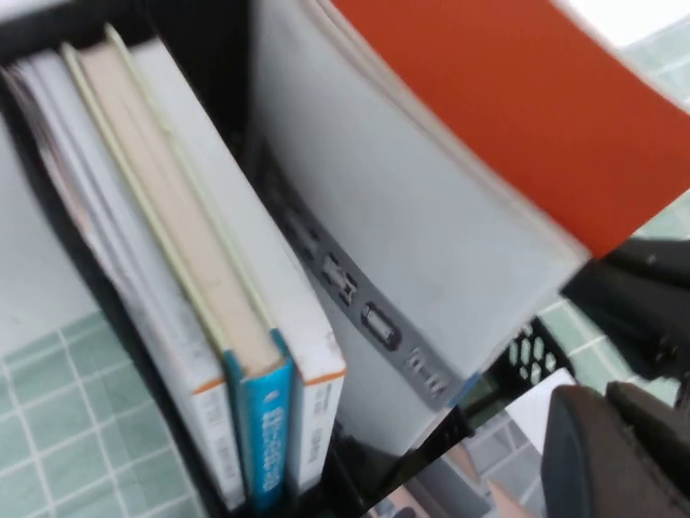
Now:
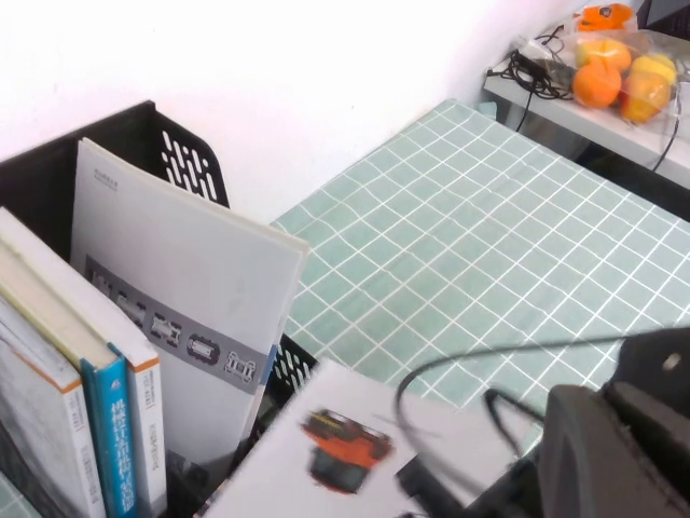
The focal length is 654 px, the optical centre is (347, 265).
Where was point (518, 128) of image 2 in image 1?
out of view
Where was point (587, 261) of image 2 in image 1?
out of view
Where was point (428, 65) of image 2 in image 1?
out of view
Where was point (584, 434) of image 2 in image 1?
on the gripper
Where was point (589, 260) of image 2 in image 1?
out of view
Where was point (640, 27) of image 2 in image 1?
out of view
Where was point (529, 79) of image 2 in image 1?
out of view
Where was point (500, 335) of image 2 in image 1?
out of view
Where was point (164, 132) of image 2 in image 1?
out of view
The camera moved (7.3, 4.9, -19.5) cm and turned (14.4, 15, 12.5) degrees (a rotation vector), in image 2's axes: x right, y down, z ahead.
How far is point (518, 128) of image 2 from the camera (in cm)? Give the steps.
Same point in image 1: out of view, so can't triangulate
Estimated depth ≈ 125.1 cm
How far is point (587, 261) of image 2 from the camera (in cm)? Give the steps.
Same point in image 1: out of view, so can't triangulate
Estimated depth ≈ 89.2 cm
